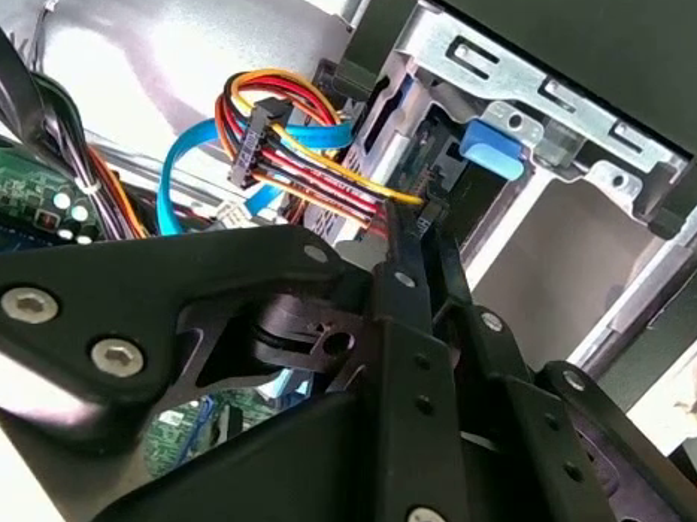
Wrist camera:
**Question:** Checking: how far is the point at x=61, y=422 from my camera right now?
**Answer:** Around 6.7 cm.

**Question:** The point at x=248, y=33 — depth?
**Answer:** Around 28.4 cm.

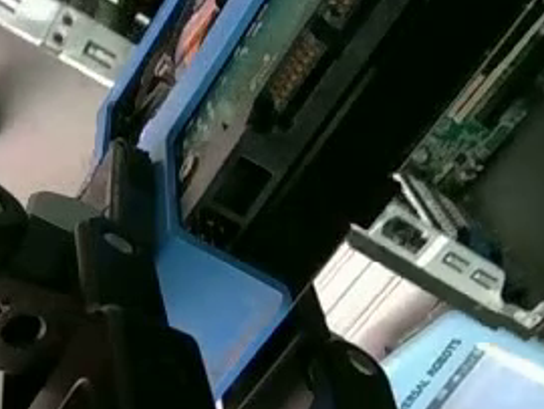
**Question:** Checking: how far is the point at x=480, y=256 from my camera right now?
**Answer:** Around 34.0 cm.

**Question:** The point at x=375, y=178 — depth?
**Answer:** Around 13.3 cm.

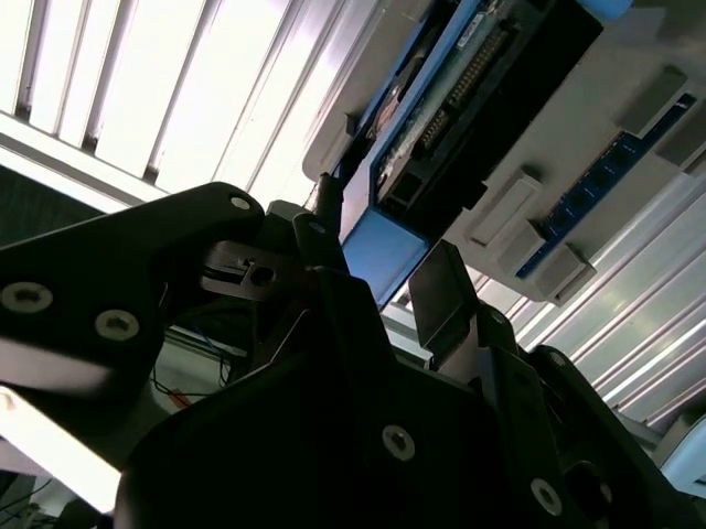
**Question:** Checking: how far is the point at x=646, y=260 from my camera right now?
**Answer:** Around 31.3 cm.

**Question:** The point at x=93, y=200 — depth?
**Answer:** Around 29.1 cm.

